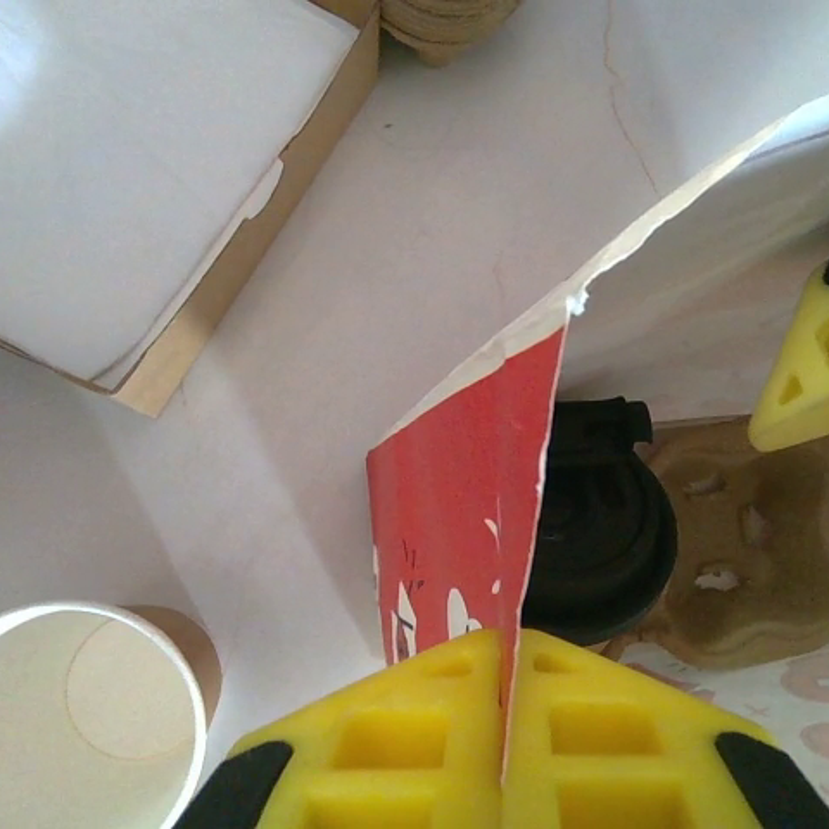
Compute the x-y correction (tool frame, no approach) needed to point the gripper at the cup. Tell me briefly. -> It needs 7.1 inches left and 6.4 inches down.
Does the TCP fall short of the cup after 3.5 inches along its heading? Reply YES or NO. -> YES
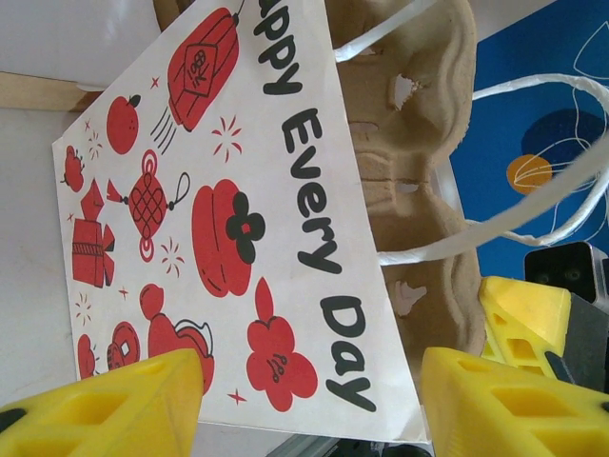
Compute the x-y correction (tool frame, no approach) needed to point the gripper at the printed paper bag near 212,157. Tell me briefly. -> It needs 1.7 inches left and 1.1 inches up.
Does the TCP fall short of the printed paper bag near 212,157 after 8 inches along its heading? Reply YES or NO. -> NO
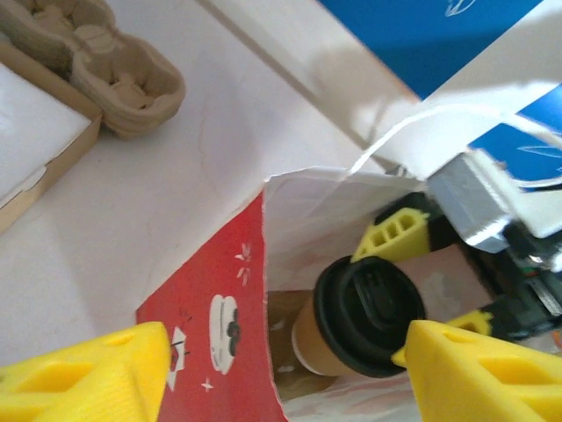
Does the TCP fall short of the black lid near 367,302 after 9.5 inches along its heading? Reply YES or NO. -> NO
